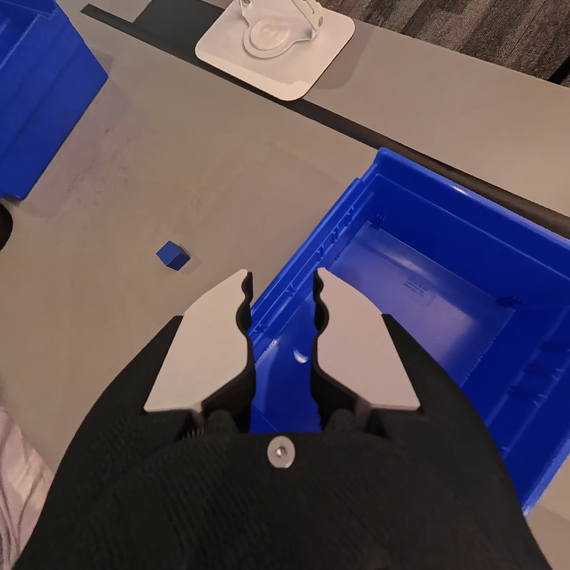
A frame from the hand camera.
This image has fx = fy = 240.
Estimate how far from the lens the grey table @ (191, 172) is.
0.359 m.
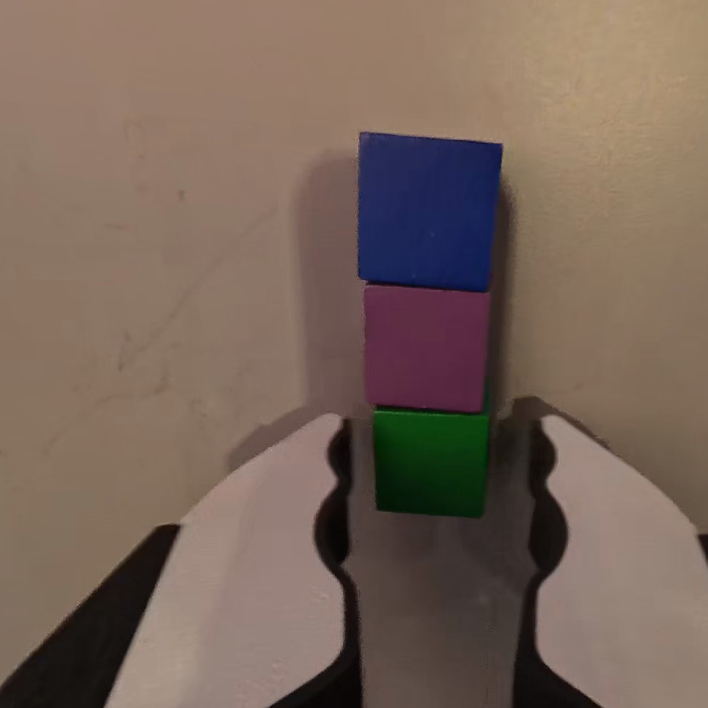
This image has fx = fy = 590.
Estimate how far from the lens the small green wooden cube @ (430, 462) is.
0.128 m.
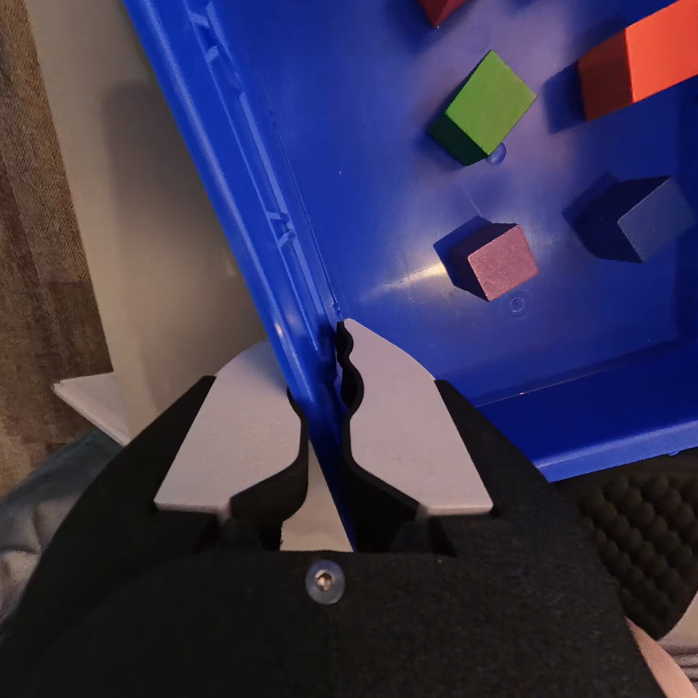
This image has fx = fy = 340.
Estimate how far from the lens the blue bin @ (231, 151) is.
0.082 m.
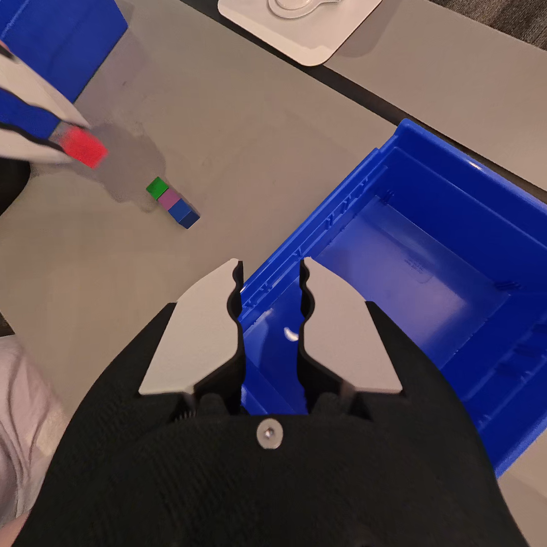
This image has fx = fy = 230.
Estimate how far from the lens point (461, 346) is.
0.249 m.
